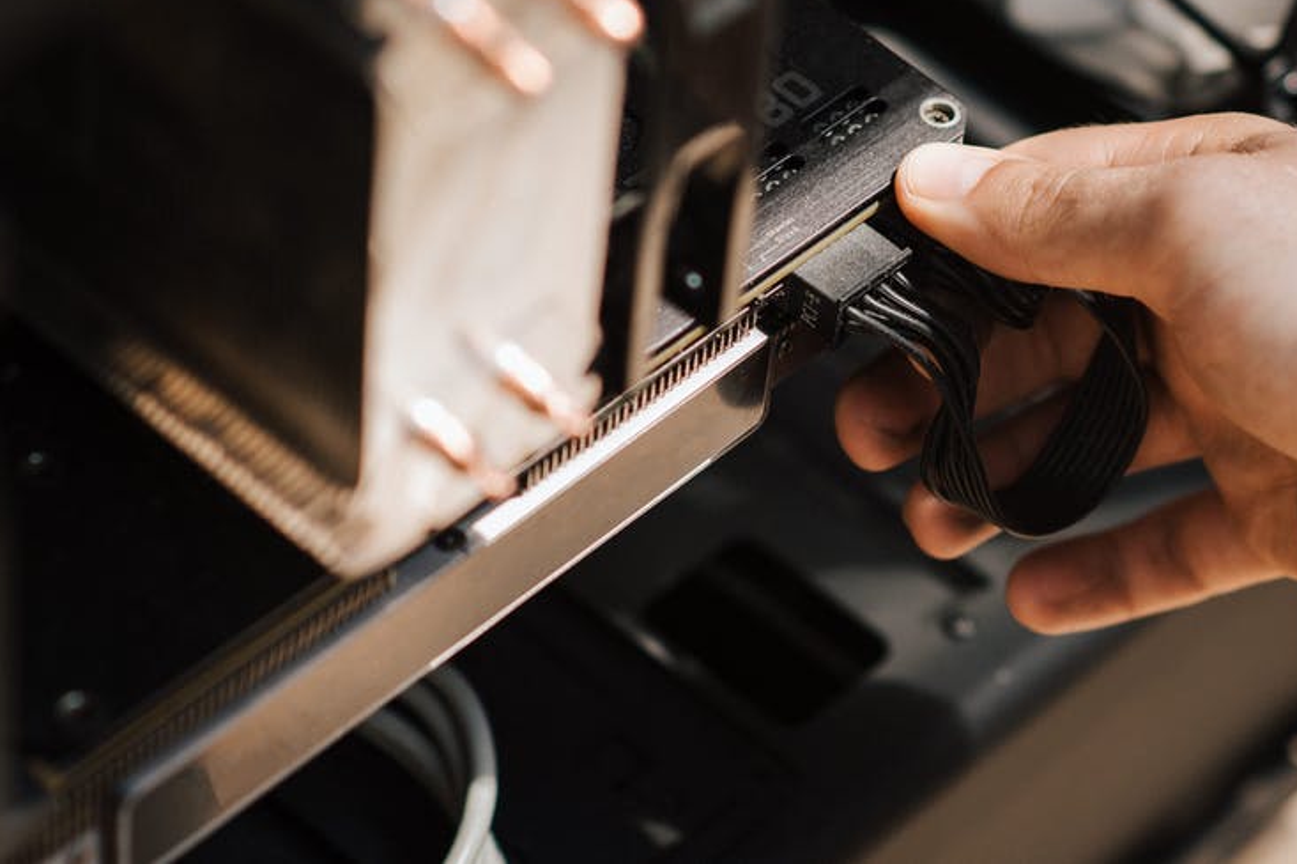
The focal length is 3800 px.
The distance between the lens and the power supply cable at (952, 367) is 66.7cm.
